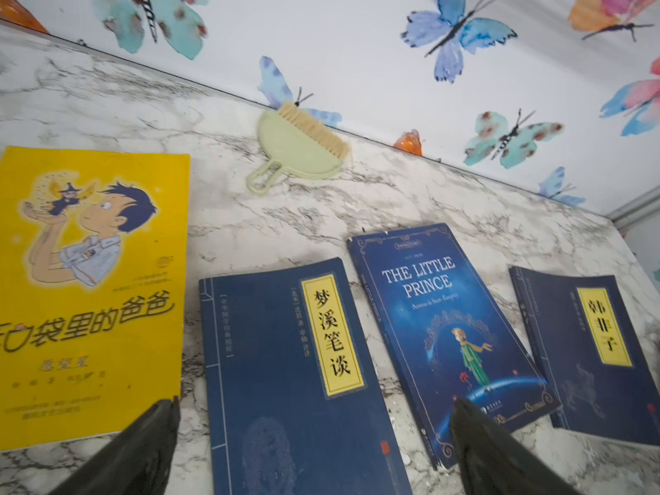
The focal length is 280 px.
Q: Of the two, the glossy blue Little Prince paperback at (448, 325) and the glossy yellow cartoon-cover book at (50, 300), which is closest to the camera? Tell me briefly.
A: Should be the glossy yellow cartoon-cover book.
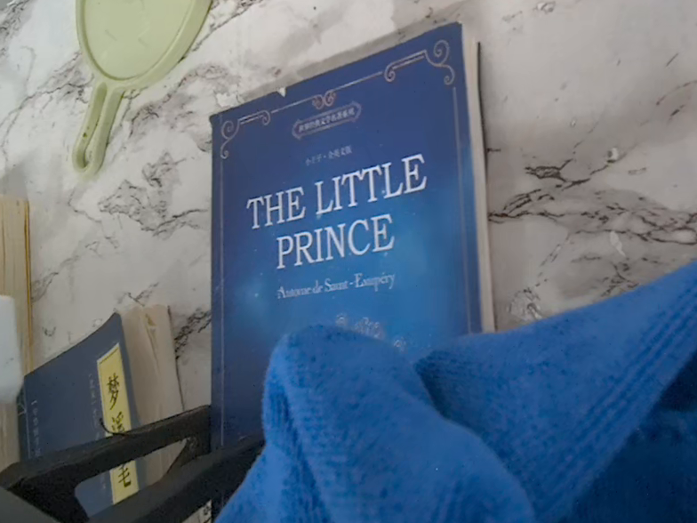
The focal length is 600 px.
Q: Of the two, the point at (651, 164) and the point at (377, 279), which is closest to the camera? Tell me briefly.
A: Should be the point at (651, 164).
